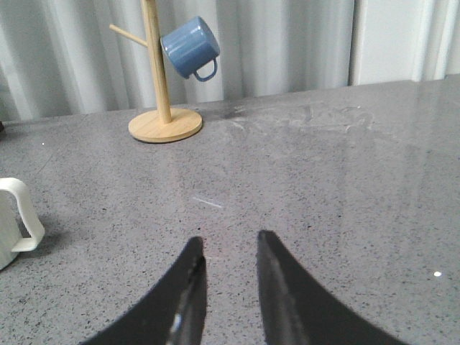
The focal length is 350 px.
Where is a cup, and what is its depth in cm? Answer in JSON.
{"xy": [190, 47], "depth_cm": 50.8}
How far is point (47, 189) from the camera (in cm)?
46.1
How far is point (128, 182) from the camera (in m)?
0.458
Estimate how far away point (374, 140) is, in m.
0.507
